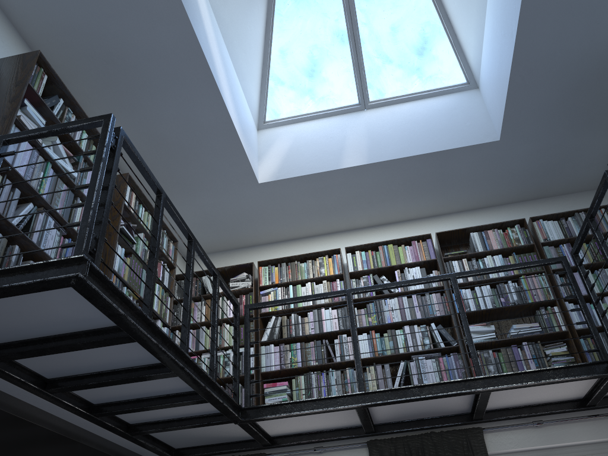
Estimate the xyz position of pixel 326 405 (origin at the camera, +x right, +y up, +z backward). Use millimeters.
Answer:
(160, -1422, -3773)

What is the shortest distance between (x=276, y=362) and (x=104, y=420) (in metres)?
1.59

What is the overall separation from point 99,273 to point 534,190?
4526 millimetres

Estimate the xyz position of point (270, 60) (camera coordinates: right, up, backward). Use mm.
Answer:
(-324, 1409, -5075)

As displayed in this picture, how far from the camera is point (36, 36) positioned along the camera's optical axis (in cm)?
355

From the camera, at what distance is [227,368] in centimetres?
476

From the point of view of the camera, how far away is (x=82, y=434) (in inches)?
144

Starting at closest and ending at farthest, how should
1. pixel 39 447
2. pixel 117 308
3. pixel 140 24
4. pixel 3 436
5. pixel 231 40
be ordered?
pixel 117 308 < pixel 3 436 < pixel 39 447 < pixel 140 24 < pixel 231 40

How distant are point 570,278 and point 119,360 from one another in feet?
10.6

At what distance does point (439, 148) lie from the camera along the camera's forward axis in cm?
478

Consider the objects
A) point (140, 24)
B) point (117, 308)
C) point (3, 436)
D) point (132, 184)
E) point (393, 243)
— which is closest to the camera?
point (117, 308)

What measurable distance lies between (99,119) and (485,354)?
3531 millimetres

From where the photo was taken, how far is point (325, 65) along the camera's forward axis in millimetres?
5099

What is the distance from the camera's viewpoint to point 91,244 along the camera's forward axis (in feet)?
7.26

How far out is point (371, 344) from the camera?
15.2 feet

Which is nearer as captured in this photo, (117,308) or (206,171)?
(117,308)

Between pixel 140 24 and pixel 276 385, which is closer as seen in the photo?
pixel 140 24

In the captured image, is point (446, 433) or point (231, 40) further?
point (231, 40)

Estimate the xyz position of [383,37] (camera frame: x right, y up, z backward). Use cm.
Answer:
(75, 160, -497)

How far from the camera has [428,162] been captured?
16.0 feet

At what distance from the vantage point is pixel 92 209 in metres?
2.25

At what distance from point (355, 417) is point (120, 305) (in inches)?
101

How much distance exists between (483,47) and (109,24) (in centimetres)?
316
